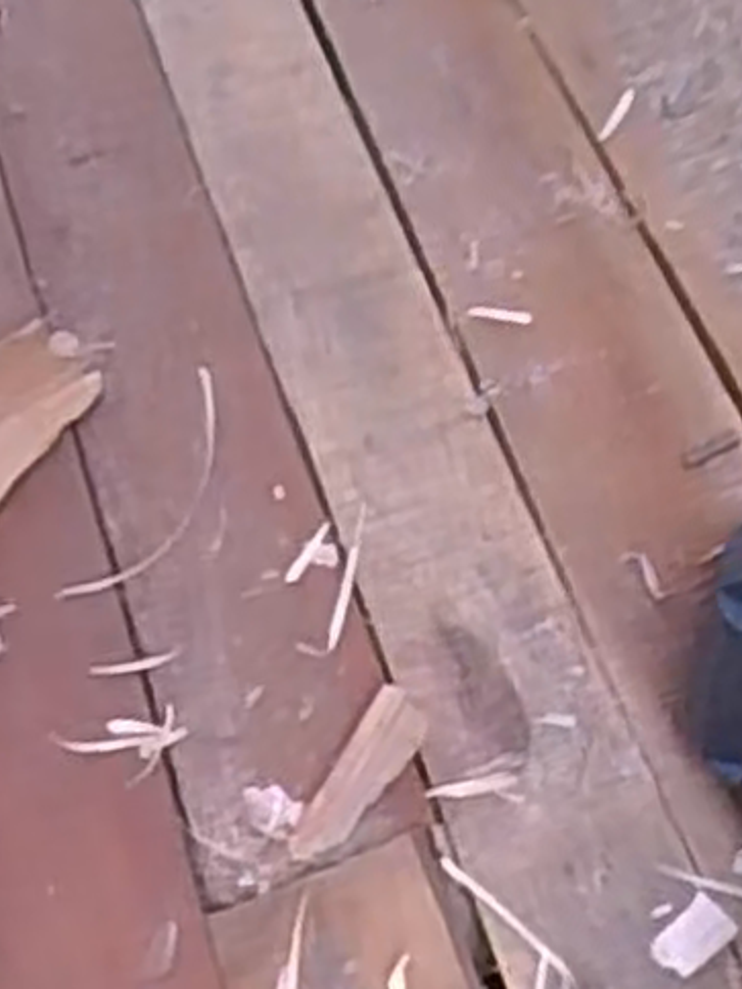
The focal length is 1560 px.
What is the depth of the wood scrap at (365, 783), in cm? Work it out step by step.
Opposite edges: (407, 692), (302, 861)
Actual size ~ 6.3 cm
Apparent size = sqrt((407 - 302)**2 + (861 - 692)**2) = 199 px
Distance = focal length * actual size / apparent size = 1560 * 6.3 / 199 = 49.4 cm
